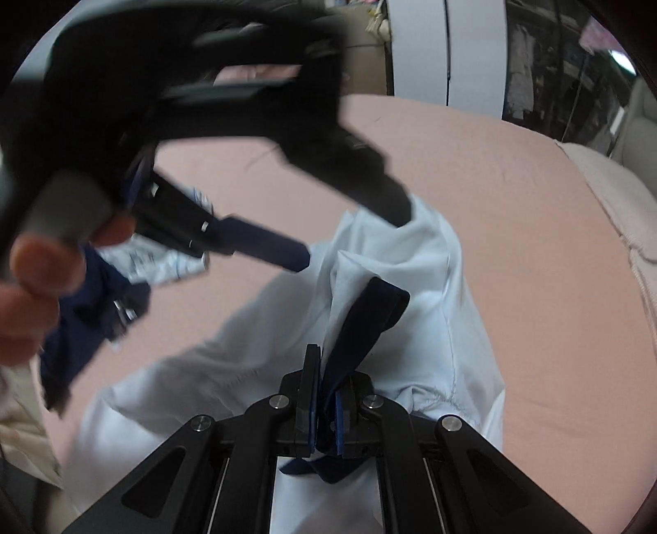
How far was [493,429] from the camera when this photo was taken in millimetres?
118

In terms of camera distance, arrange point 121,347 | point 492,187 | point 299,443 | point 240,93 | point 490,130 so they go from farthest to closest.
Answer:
point 490,130
point 492,187
point 121,347
point 299,443
point 240,93

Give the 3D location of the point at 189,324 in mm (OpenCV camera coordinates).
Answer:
(-142, 39, 227)

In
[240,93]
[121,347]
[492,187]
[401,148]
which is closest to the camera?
[240,93]

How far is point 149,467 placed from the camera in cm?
4.1

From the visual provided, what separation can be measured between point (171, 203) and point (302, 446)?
10.6cm

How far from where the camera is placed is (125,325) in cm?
22.6

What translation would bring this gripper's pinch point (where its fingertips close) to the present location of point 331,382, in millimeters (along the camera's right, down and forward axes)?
(0, 2, -33)

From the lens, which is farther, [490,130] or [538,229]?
[490,130]

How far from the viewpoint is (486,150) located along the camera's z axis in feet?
1.42

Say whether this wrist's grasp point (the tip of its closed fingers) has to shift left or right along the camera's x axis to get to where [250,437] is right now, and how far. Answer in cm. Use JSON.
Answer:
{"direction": "left", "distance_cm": 2.4}

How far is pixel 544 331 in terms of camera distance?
169 mm

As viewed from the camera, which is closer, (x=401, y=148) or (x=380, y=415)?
(x=380, y=415)

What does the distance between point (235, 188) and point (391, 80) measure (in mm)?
1684

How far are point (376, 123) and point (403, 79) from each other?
1253 mm

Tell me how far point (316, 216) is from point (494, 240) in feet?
0.73

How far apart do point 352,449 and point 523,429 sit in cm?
16.1

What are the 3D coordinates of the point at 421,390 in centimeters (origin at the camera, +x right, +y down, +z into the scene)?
(4.9, 5.5, 11.9)

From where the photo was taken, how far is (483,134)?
509 mm

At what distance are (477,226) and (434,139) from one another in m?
0.34

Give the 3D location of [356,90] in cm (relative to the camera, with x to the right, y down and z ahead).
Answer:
(20.2, -146.3, 147.9)

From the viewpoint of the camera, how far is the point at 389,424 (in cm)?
6.8

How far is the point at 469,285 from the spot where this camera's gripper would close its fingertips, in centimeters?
16.2

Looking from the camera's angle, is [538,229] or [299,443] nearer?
[299,443]

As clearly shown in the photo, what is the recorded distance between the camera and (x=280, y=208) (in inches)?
13.31

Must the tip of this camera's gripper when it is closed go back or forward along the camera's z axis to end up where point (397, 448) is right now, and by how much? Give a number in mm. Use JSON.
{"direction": "back", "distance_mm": 72}

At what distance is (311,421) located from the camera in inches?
2.95
